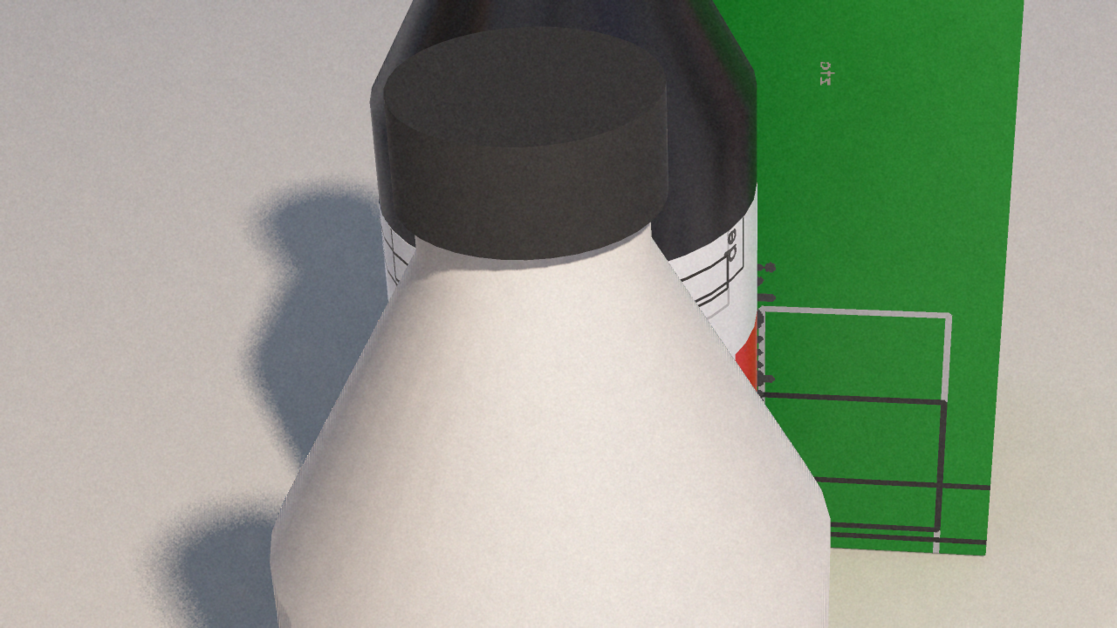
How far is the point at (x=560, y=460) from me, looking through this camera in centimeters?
23.4 centimeters.

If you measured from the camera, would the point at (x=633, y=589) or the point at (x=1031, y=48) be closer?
The point at (x=633, y=589).

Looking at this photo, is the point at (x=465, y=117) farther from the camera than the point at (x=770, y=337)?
No.

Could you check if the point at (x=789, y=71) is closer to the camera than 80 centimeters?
Yes.

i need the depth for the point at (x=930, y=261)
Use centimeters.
43.6 centimeters.

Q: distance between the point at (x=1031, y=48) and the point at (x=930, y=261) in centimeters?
27.6 centimeters.

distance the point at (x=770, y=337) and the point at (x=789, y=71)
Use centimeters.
5.9 centimeters.

